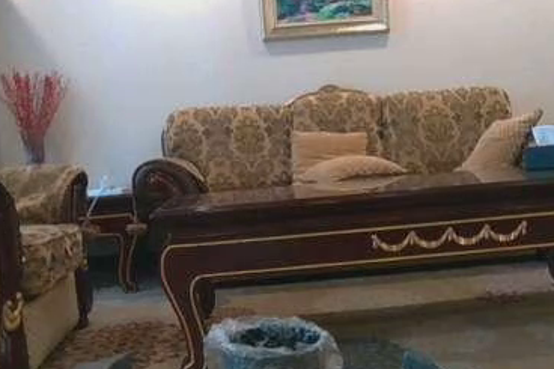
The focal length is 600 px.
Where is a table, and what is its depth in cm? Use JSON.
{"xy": [444, 234], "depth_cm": 172.5}
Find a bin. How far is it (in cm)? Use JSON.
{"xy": [271, 362], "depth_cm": 114.4}
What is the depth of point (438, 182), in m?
1.754
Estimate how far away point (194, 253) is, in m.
1.704
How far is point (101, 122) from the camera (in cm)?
374.8
